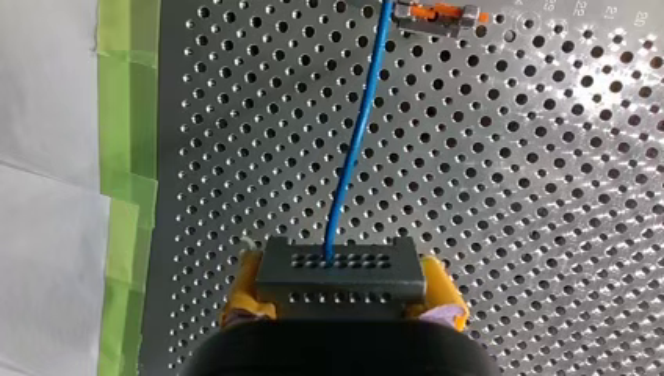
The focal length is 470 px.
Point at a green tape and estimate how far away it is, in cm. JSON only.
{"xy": [127, 30], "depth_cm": 36.3}
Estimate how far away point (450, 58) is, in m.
0.339
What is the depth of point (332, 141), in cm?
37.0
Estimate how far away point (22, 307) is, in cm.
48.2
